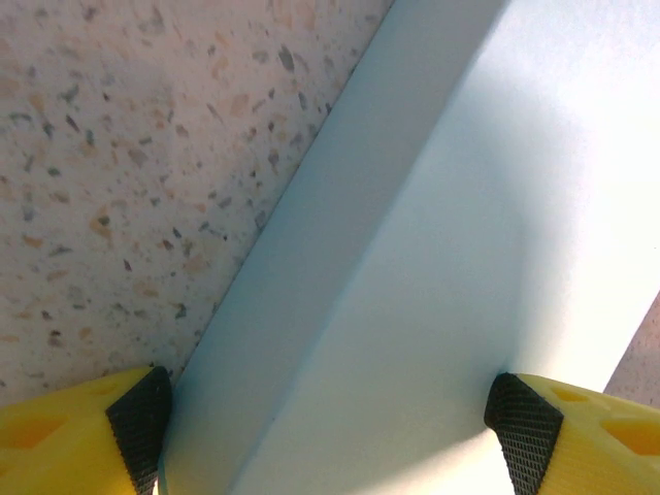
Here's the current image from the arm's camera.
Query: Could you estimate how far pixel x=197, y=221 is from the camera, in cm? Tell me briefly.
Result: Around 8.8 cm.
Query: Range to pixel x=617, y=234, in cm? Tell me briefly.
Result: It's roughly 9.8 cm from the lens.
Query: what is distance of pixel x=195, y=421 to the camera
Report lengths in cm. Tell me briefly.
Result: I'd say 8.2 cm.
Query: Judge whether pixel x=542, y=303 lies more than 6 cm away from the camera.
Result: Yes.
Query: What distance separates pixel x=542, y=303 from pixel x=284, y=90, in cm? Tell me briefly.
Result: Somewhere around 7.6 cm.
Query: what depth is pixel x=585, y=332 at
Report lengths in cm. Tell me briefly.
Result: 10.3 cm from the camera.
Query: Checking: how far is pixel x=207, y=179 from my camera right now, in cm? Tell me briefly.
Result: About 8.6 cm from the camera.
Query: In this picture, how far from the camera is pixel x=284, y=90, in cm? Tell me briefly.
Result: Maybe 8.9 cm.
